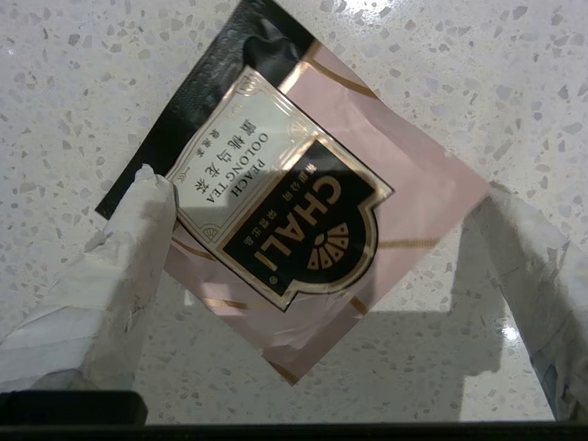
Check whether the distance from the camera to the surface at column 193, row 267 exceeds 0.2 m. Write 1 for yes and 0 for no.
0
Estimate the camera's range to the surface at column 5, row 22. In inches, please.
~4.9 in
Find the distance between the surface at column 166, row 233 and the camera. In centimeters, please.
~11.2 cm
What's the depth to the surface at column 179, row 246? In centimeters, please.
~12.2 cm
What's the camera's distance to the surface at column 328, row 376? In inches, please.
~5.9 in
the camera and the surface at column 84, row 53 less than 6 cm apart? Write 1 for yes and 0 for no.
0
